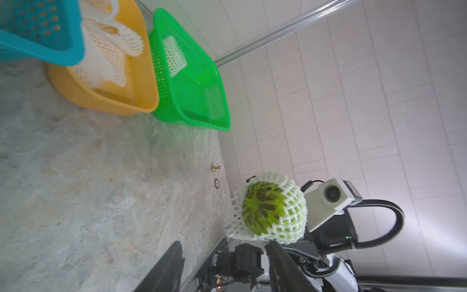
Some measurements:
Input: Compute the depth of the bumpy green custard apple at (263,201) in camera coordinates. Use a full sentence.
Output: The bumpy green custard apple at (263,201) sits 0.187 m from the camera.
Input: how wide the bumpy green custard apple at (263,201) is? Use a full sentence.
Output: The estimated width of the bumpy green custard apple at (263,201) is 0.050 m.
